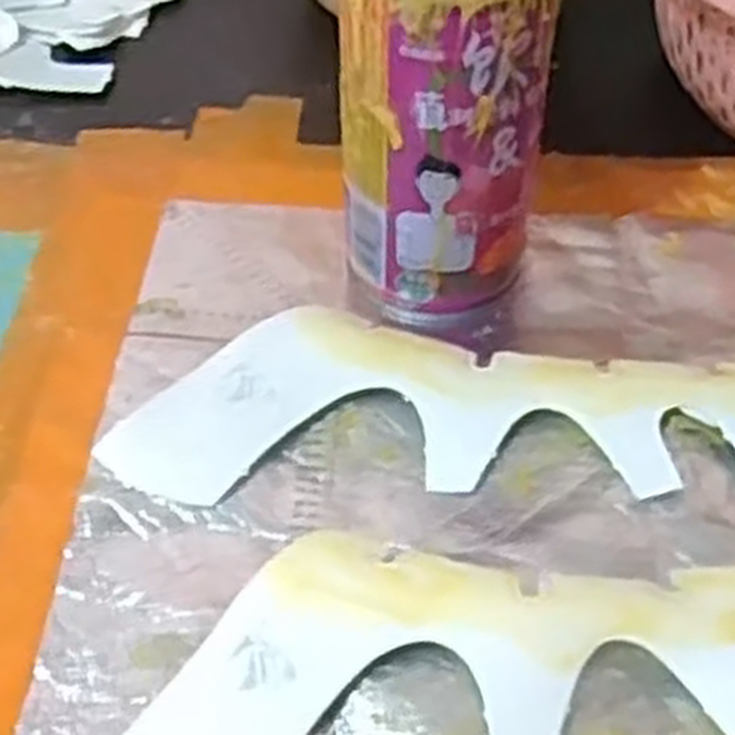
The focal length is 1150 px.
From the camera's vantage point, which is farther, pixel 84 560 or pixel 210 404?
pixel 210 404

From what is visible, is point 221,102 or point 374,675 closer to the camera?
point 374,675

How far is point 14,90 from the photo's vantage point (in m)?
0.477

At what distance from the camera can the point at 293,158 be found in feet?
1.489

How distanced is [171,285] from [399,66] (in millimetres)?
117

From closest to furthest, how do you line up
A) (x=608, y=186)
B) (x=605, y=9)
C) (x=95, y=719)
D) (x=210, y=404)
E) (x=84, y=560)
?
(x=95, y=719) → (x=84, y=560) → (x=210, y=404) → (x=608, y=186) → (x=605, y=9)

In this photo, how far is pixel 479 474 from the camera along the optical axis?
1.130 ft

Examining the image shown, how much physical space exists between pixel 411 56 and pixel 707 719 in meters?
0.195

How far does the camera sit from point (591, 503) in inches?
13.32

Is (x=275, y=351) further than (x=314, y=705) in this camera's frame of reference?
Yes

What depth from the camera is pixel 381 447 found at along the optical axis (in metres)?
0.352

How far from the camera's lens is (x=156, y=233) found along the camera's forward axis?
0.418 meters

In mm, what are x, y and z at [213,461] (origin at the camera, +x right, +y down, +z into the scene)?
(-45, 28, 341)

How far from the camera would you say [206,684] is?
290 millimetres

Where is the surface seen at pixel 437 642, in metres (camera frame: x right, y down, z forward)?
(0.018, 0.071, 0.297)

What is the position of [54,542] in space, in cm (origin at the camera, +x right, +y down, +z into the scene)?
(-8.7, 4.9, 32.2)

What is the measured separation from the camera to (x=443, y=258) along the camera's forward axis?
37.2 cm

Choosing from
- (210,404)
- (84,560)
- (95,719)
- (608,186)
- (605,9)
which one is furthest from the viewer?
(605,9)

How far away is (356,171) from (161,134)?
0.124m

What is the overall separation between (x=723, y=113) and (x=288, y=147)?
0.570 feet

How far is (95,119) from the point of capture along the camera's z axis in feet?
1.532

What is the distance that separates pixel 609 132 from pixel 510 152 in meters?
0.269

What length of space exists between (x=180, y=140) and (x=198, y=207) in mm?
45
